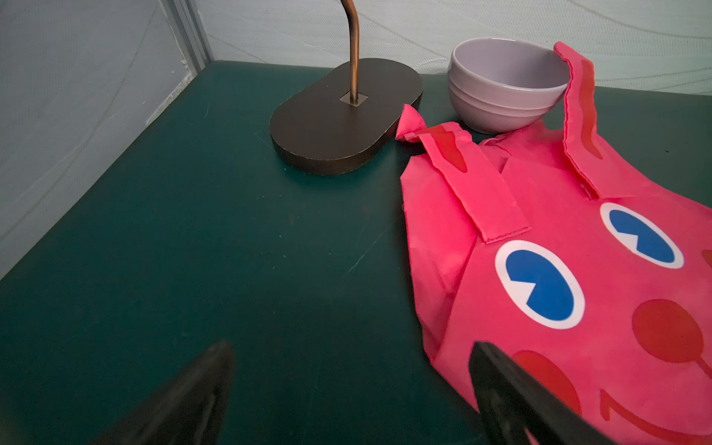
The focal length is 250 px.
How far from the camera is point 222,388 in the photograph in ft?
0.293

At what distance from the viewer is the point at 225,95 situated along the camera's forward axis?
1.087 feet

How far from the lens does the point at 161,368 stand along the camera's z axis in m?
0.145

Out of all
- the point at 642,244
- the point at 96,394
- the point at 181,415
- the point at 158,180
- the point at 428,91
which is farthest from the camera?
the point at 428,91

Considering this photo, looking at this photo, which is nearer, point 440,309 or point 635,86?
point 440,309

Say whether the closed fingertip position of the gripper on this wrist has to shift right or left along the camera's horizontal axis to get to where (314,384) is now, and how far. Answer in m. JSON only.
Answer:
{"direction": "left", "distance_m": 0.022}

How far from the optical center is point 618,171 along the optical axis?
21.3 cm

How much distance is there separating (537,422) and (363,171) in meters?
0.205

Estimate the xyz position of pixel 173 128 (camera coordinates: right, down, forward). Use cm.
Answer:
(-20.5, -9.4, 28.4)

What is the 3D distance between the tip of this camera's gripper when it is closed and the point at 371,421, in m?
0.064

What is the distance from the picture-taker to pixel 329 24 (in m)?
0.345

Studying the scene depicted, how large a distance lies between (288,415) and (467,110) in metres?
0.278

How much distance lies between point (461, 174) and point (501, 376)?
0.506ft

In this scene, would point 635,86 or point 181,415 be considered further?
point 635,86

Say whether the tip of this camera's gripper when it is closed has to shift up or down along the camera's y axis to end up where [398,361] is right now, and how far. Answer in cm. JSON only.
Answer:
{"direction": "down", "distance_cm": 3.0}

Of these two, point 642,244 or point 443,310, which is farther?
point 642,244

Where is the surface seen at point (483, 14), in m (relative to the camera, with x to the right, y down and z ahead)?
(0.167, -0.243, 0.319)

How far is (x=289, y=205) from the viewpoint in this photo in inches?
8.57

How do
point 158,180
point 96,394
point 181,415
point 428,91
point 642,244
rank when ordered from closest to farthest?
1. point 181,415
2. point 96,394
3. point 642,244
4. point 158,180
5. point 428,91

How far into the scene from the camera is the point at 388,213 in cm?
21.4

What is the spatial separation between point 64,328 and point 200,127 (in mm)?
207

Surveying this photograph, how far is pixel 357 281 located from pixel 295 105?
204 millimetres

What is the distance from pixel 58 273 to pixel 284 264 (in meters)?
0.162

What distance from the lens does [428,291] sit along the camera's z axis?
0.553 feet

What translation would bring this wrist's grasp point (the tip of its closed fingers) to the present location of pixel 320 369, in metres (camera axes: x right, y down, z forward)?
(-0.019, 0.033, 0.050)

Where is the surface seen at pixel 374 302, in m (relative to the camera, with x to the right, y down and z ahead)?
(0.015, 0.055, 0.169)

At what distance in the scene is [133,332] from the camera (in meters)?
0.156
